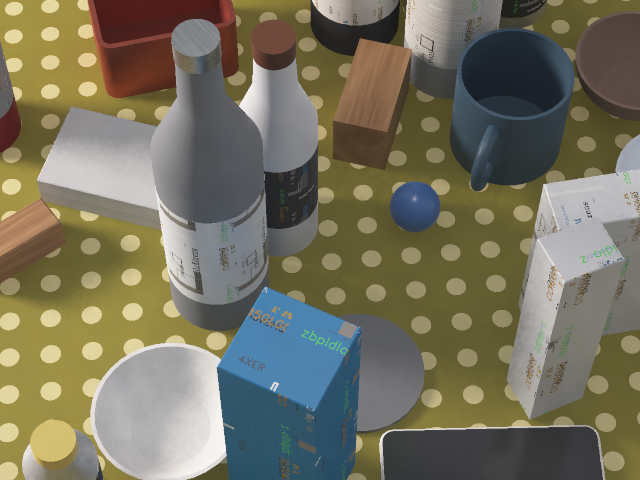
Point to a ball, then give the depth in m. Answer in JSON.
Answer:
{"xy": [415, 206], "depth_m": 1.235}

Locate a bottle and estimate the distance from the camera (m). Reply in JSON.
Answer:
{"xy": [60, 454], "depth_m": 1.047}

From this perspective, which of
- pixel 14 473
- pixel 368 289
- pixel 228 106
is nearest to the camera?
pixel 228 106

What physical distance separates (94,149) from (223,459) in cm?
27.8

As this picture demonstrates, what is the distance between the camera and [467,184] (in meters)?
1.291

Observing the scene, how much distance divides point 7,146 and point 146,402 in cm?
26.5

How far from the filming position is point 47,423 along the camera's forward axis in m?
1.059

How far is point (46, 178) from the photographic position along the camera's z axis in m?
1.256

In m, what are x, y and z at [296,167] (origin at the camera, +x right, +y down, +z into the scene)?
(-0.017, -0.052, 1.158)

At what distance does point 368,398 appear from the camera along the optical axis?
3.882ft

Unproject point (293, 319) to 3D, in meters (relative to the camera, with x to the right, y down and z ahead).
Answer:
(-0.016, 0.049, 0.991)

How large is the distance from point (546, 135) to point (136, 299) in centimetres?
34.1

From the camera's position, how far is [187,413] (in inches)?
46.32

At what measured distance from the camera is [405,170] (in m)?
1.298

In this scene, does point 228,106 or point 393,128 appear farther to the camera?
point 393,128

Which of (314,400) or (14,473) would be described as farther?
(14,473)

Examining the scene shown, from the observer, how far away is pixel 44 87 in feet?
4.405

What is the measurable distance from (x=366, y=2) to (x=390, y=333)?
280mm

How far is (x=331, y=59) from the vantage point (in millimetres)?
1359
